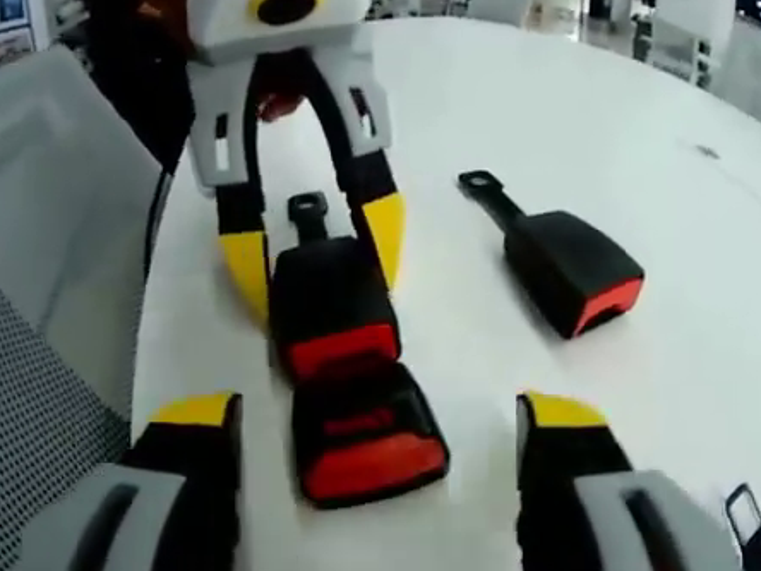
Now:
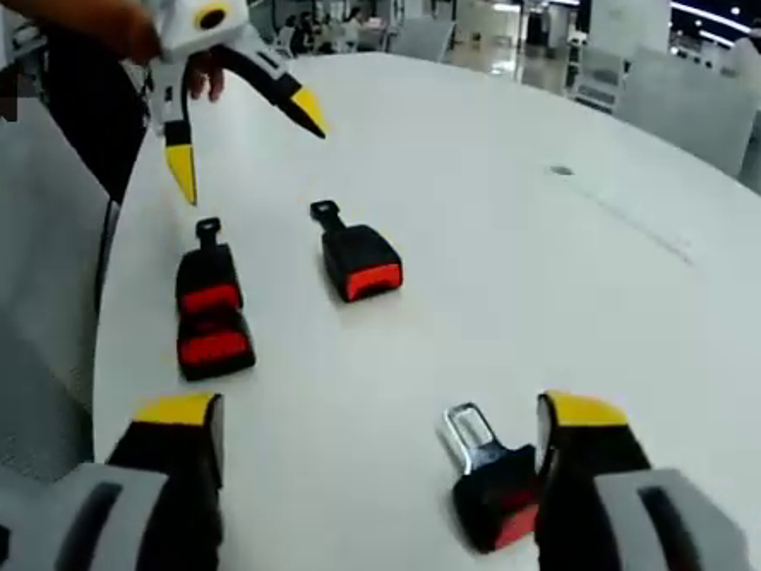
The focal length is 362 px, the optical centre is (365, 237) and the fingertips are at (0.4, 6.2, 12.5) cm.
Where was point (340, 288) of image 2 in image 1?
[547, 309]
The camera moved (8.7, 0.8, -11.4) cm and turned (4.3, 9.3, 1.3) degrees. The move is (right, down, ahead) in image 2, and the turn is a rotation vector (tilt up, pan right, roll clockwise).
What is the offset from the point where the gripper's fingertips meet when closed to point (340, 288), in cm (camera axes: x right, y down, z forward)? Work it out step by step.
In image 1: (547, 309)
Lens distortion: too large to triangulate
Estimated depth ≈ 27.7 cm
Right of the camera = (x - centre x) * depth / focal length = (340 - 365) * 27.7 / 362 = -1.9 cm
Down from the camera = (y - centre y) * depth / focal length = (288 - 237) * 27.7 / 362 = 3.9 cm
Offset = (right, down, depth) - fingertips = (-1.9, 3.9, 27.7) - (0.4, 6.2, 12.5) = (-2.3, -2.3, 15.2) cm
Between the fingers? no
